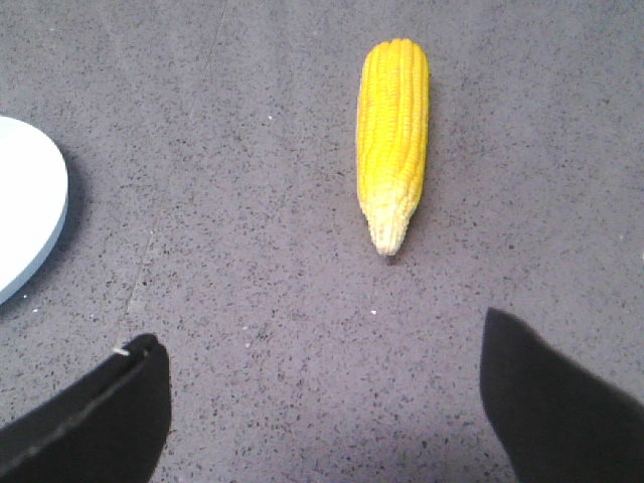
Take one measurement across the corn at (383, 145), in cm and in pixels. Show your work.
Actual size ≈ 4.5 cm
Edge pixels: (356, 144), (426, 149)
Size in pixels = √((426 − 356)² + (149 − 144)²) = 70 px
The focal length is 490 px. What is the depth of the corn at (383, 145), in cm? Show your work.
Depth = focal length × actual size ÷ size in pixels = 490 × 4.5 ÷ 70 = 31.5 cm
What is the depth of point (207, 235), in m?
0.327
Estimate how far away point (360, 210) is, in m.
0.338
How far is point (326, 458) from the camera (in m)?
0.249
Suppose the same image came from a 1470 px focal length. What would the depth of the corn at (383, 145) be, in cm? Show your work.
Depth = focal length × actual size ÷ size in pixels = 1470 × 4.5 ÷ 70 = 94.5 cm
